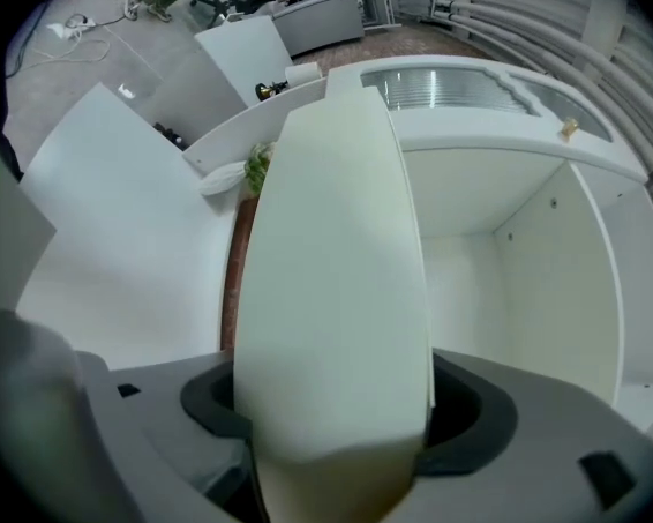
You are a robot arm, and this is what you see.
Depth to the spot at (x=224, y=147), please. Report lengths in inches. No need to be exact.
The depth is 18 inches.

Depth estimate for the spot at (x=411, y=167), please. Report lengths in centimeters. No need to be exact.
The camera is 17 centimeters from the spot at (x=411, y=167).

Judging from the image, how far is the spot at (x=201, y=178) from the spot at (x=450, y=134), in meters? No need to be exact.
~0.72 meters

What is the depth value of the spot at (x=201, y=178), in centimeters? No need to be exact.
Maybe 52 centimeters.

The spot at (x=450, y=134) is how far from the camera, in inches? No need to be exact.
I'd estimate 5 inches.

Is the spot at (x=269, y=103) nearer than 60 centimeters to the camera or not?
Yes

